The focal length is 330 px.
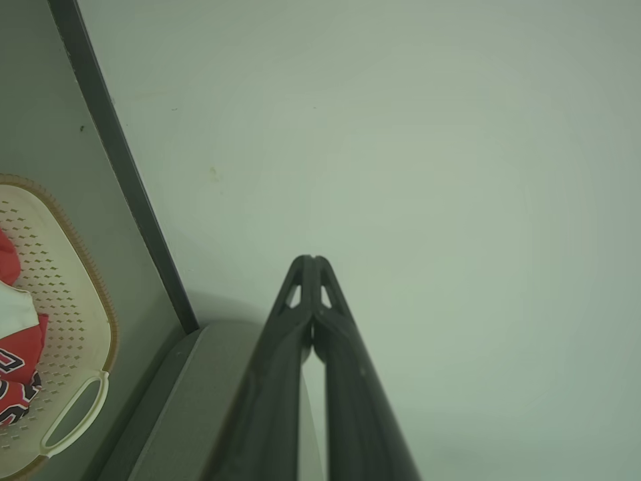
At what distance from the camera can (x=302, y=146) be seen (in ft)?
1.791

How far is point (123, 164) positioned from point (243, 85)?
10.56 inches

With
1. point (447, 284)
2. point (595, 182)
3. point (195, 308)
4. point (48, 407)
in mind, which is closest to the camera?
point (48, 407)

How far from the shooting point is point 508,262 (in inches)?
22.15

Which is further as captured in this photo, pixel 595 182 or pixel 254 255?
pixel 254 255

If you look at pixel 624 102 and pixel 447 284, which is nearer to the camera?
pixel 624 102

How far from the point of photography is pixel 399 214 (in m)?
0.564

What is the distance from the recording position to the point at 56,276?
0.380 meters

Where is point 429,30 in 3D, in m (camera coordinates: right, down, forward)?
(0.150, -0.290, 0.456)

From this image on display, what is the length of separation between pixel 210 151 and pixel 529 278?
61.6 centimetres

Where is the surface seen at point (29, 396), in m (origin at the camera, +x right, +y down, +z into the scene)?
(-0.383, 0.205, 0.383)

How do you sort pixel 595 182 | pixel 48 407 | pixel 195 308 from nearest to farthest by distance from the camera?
pixel 48 407 → pixel 595 182 → pixel 195 308

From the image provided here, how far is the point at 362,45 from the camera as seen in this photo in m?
0.476

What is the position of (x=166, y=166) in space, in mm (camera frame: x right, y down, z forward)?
(-296, -144, 613)

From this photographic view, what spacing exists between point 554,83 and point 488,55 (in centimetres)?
9.5

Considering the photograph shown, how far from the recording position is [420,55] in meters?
0.473

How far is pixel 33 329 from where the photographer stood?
394mm

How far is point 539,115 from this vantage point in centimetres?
46.3

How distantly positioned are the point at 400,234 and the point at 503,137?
8.40 inches

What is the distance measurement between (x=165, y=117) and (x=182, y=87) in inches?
2.48

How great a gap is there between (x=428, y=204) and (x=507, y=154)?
135 mm

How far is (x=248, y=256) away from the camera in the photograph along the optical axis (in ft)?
2.214
